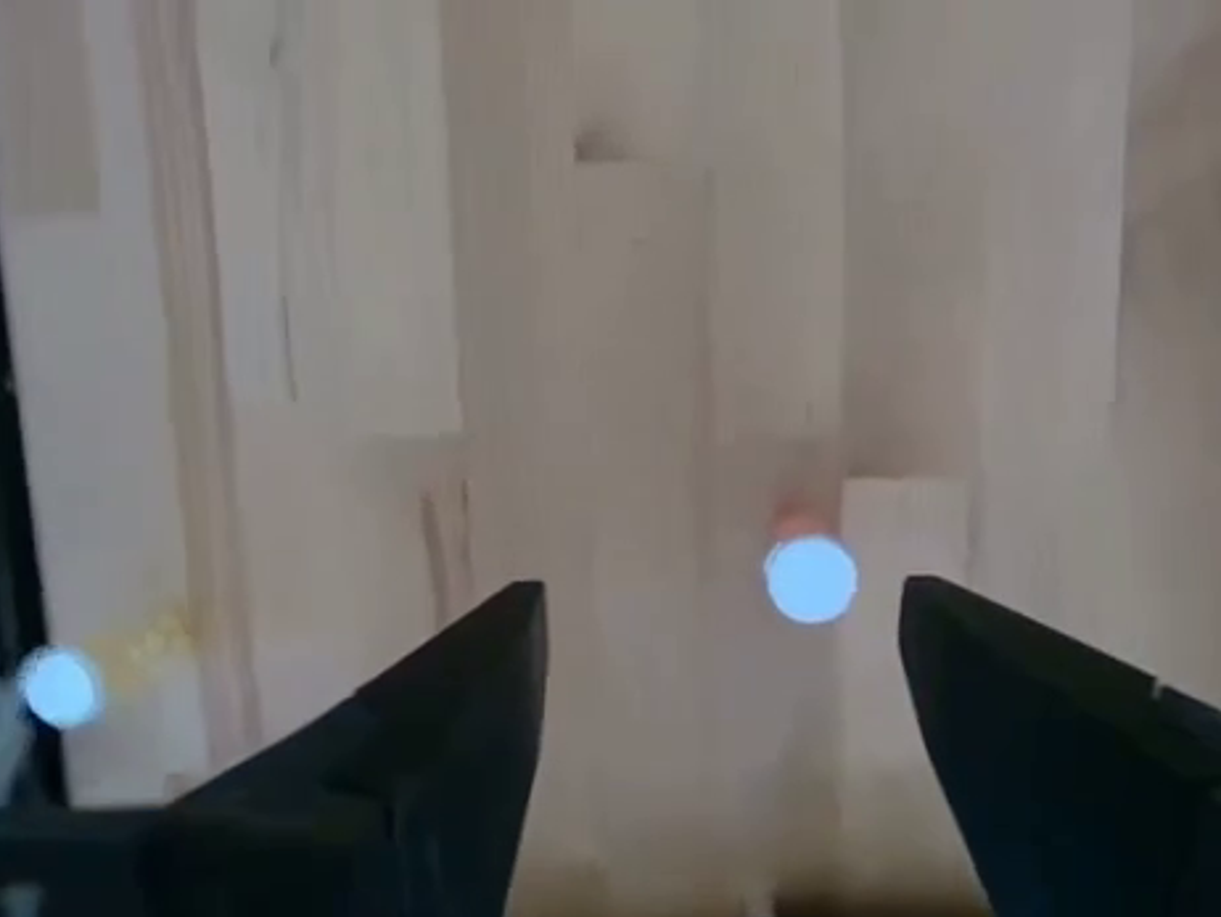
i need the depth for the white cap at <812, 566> 25.5 centimetres
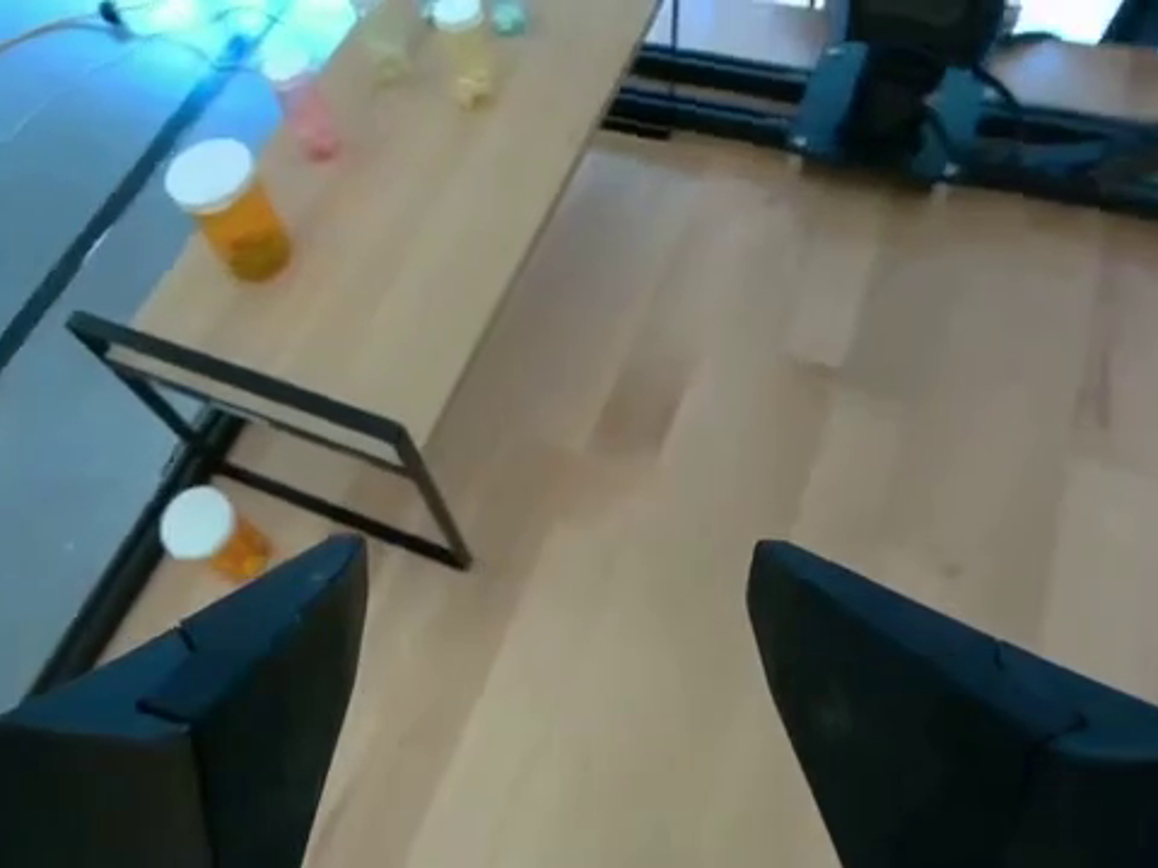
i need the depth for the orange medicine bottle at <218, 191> 39.6 centimetres
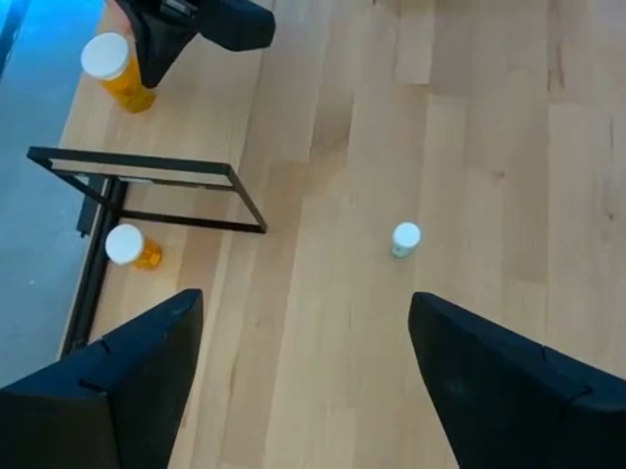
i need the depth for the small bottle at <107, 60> 38.2 centimetres
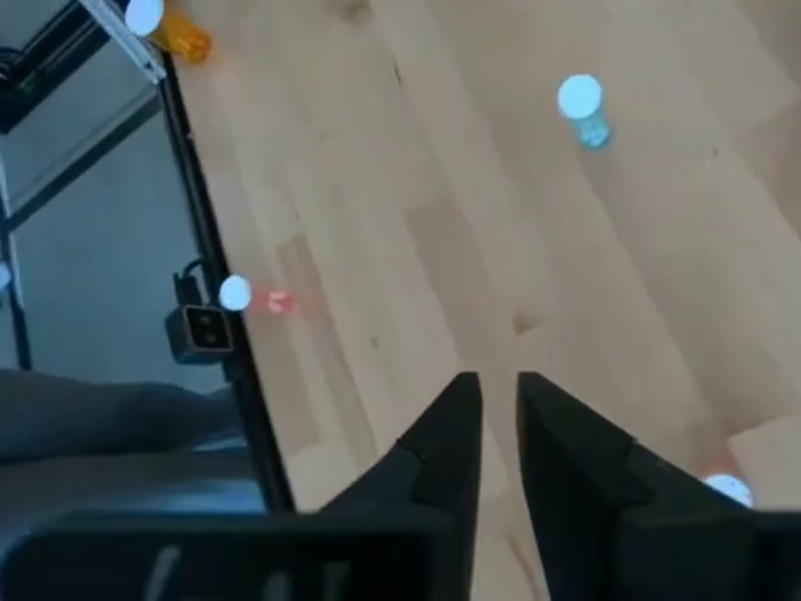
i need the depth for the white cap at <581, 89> 33.7 centimetres
